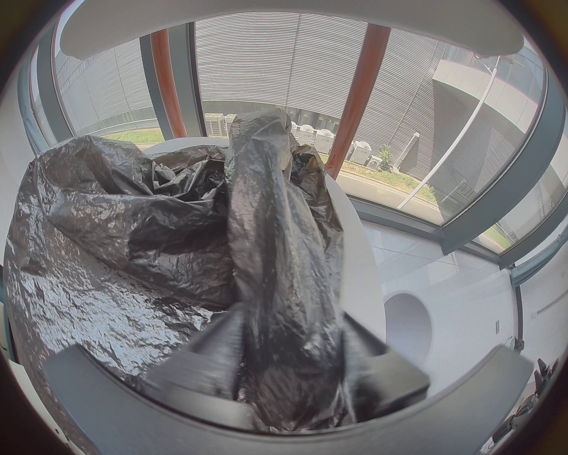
From the surface at (356, 256), how far is the surface at (374, 219)? 68.1 cm
camera to the surface at (371, 196) distance pls 68.4 cm
How much distance separates the camera from the surface at (374, 219)? 68.8 cm
Of the two, the surface at (393, 311) and the surface at (403, 202), which one is farther back? The surface at (403, 202)
Hey, which is nearer the camera, the surface at (356, 256) or the surface at (229, 106)? The surface at (356, 256)
What is the distance between the surface at (371, 196) and the surface at (231, 117), measured point to point? 71.3 cm
The surface at (231, 117) — depth? 49.6 cm
